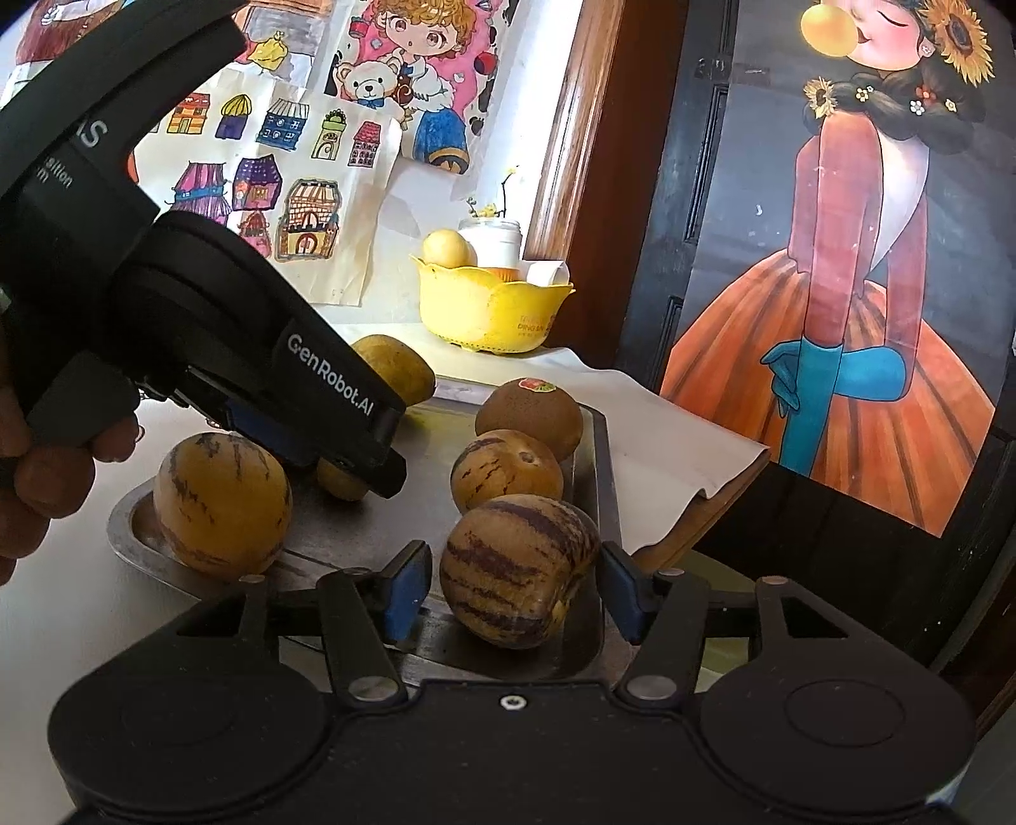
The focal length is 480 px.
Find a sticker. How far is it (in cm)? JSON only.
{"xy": [534, 385], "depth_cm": 27.4}
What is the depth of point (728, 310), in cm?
71.2
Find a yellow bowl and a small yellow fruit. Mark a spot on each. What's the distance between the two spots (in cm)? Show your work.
Yellow bowl: pixel (467, 304), depth ~ 52.0 cm
Small yellow fruit: pixel (446, 247), depth ~ 49.7 cm
Offset in the image plane ~ 6.7 cm
Depth offset = 52.0 - 49.7 = 2.3 cm
Distance = sqrt(offset in the image plane**2 + depth offset**2) = sqrt(6.7**2 + 2.3**2) = 7.1 cm
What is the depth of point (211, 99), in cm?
31.4
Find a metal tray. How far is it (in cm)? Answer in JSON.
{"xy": [333, 534], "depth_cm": 18.8}
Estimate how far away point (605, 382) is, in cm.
55.0
